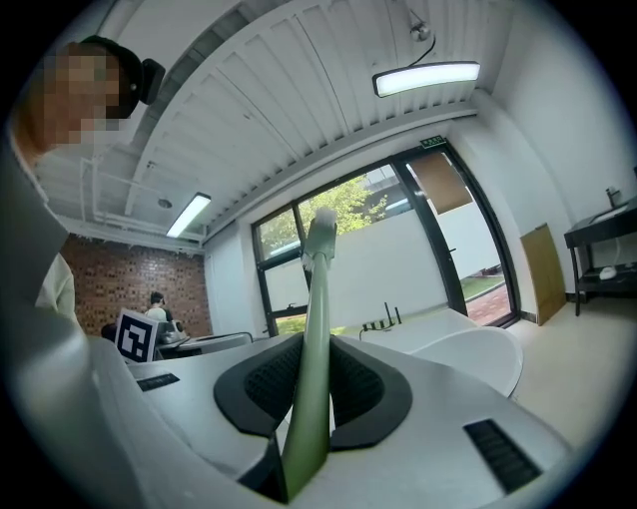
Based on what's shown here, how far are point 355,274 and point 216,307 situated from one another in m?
3.676

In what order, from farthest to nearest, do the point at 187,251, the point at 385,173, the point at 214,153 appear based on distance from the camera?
the point at 187,251, the point at 385,173, the point at 214,153

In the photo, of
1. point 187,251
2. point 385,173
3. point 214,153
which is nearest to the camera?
point 214,153

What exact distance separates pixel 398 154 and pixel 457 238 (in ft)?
6.443

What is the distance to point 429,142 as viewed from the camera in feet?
6.385

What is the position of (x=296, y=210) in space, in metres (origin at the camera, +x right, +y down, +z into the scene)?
(-0.506, -1.001, 3.311)

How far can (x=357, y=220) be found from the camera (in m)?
2.806

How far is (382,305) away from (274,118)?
11.541 ft

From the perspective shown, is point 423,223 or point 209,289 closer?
point 423,223

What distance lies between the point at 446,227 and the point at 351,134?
7.834 ft

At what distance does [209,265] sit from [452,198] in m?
6.002

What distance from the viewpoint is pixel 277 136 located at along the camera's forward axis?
209.4 cm

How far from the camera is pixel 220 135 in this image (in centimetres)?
173.4

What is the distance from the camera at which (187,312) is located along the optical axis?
122.13 inches

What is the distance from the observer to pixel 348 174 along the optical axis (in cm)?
291.2

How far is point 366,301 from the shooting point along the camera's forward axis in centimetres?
256.5

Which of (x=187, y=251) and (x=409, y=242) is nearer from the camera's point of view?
(x=409, y=242)

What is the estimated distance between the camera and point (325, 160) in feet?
8.404

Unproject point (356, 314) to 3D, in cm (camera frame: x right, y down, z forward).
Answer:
(69.5, 109.5, 260.0)

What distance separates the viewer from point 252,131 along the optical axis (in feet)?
6.151

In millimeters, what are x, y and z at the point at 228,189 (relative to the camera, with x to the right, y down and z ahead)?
(-1978, -1428, 2872)

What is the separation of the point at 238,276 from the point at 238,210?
1.589 m

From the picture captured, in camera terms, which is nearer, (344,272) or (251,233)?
(344,272)
